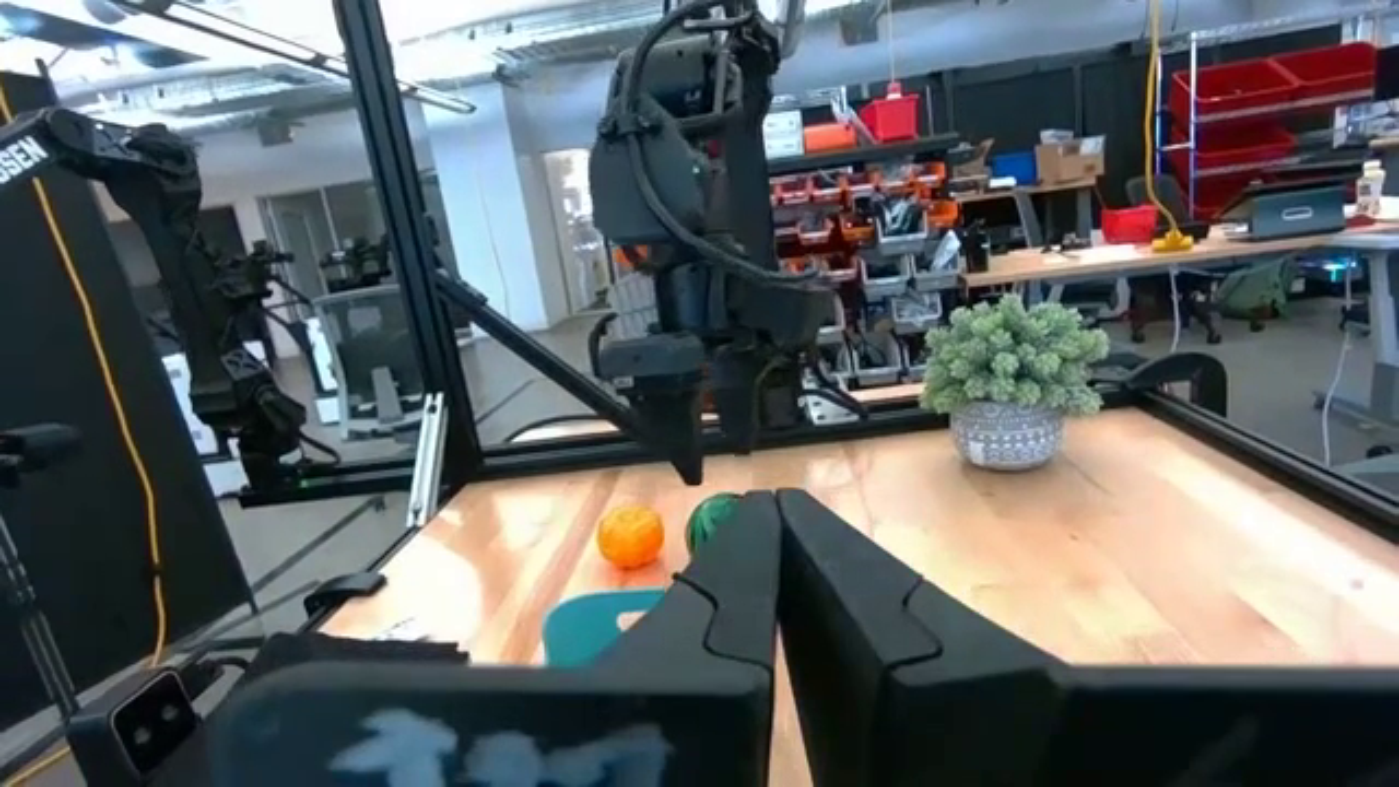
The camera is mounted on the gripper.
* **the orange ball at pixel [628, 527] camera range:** 53.3 centimetres.
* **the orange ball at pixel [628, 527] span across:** 5.0 centimetres.
